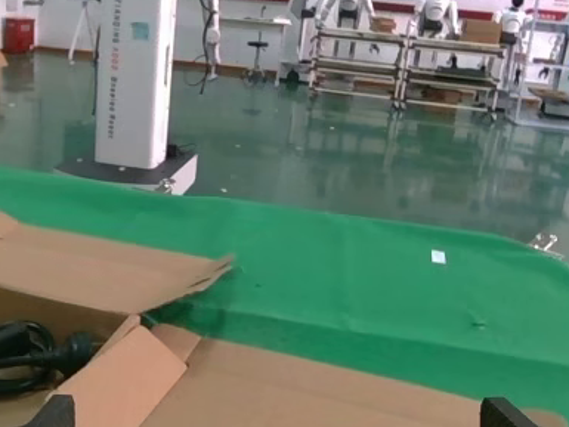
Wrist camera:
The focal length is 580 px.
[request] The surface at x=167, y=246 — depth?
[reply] 68.0 centimeters.
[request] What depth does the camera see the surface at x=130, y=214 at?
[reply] 75.3 centimeters.
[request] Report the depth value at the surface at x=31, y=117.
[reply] 430.7 centimeters.
